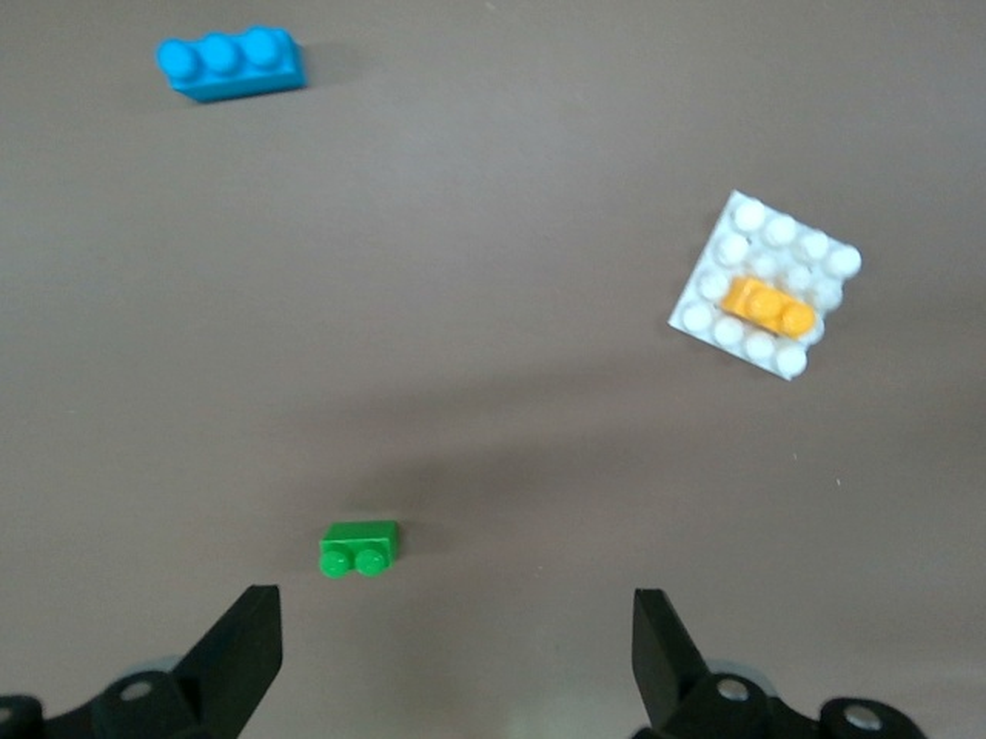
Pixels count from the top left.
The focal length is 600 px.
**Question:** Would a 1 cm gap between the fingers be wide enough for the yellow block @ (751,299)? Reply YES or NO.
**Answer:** NO

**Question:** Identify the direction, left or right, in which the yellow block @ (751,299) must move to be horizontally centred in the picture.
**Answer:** Left

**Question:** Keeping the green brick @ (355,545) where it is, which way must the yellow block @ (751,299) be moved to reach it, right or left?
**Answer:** Left

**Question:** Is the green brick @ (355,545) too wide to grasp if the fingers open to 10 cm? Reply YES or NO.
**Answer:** NO

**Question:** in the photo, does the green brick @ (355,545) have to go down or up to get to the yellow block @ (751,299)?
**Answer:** Up

